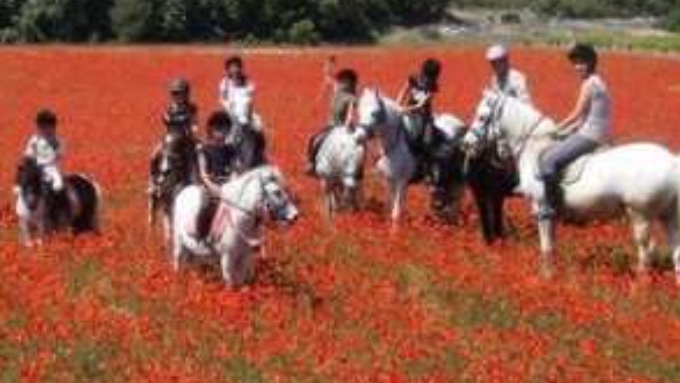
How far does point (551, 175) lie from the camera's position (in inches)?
558

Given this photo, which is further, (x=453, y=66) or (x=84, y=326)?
(x=453, y=66)

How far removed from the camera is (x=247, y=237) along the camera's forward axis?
12.2m

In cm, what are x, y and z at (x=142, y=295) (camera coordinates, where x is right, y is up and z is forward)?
(-190, -101, 1232)

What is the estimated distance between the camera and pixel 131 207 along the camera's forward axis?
1862 cm

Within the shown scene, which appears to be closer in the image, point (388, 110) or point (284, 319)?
point (284, 319)

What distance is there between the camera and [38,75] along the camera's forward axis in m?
45.2

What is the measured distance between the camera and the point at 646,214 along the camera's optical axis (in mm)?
13811

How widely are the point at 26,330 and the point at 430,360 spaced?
353 centimetres

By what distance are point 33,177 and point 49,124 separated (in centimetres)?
72

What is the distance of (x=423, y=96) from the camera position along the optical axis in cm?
1715

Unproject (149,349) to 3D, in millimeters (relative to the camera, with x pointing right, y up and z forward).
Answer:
(-1595, -1325, 10715)

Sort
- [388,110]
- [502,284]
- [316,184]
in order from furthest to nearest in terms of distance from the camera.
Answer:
1. [316,184]
2. [388,110]
3. [502,284]

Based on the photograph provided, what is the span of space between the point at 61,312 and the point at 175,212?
1.96 m

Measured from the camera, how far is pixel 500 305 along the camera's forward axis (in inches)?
495

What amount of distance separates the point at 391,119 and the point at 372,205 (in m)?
2.45

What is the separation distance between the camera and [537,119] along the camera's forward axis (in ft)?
48.9

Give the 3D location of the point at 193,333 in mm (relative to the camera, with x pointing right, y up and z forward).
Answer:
(-1270, -1230, 11128)

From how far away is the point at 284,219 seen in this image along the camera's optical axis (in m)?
11.7

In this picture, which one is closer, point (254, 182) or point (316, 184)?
point (254, 182)

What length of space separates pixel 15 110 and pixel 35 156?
21.1 metres

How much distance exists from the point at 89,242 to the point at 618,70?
37.0 meters

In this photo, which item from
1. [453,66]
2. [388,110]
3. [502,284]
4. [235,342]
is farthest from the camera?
[453,66]
